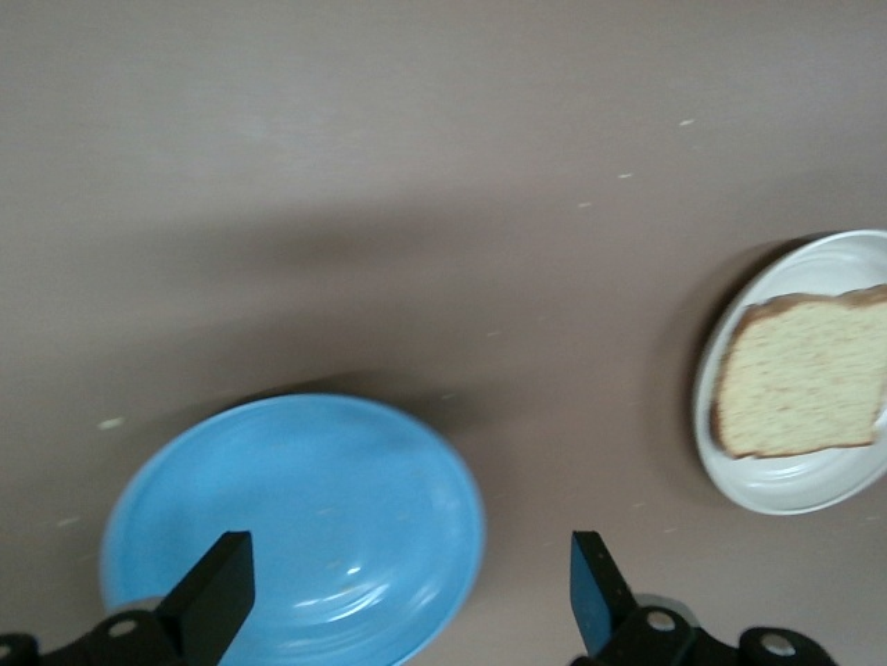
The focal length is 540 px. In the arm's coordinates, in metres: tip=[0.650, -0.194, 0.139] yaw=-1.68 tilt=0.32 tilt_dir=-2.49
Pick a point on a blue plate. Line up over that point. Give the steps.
Blue plate: pixel (358, 505)
Spot straight below the gripper: (369, 367)
Gap right in the image ≈ -0.013 m
Gap up in the image ≈ -0.082 m
Image right, in the arm's axes = (cos(yaw), sin(yaw)) = (cos(-1.68), sin(-1.68)) = (-0.109, -0.994)
Image up, in the arm's axes = (-sin(yaw), cos(yaw)) = (0.994, -0.109)
Move = gap right × image right + gap up × image up = -0.013 × (-0.109, -0.994) + (-0.082) × (0.994, -0.109) = (-0.080, 0.022) m
Goal = tip + move = (0.650, -0.194) + (-0.080, 0.022) = (0.570, -0.172) m
Length of the move = √((-0.080)² + 0.022²) = 0.083 m
Lined up before the move (within 0.02 m)? 0.083 ≥ 0.02, so no
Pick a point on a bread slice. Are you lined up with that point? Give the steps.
Bread slice: pixel (801, 380)
Spot straight below the gripper: (369, 367)
Gap right in the image ≈ 0.283 m
Gap up in the image ≈ -0.031 m
Image right, in the arm's axes = (cos(yaw), sin(yaw)) = (cos(-1.68), sin(-1.68)) = (-0.109, -0.994)
Image up, in the arm's axes = (-sin(yaw), cos(yaw)) = (0.994, -0.109)
Move = gap right × image right + gap up × image up = 0.283 × (-0.109, -0.994) + (-0.031) × (0.994, -0.109) = (-0.062, -0.278) m
Goal = tip + move = (0.650, -0.194) + (-0.062, -0.278) = (0.588, -0.472) m
Length of the move = √((-0.062)² + (-0.278)²) = 0.285 m
Lined up (within 0.02 m)? 0.285 ≥ 0.02, so no
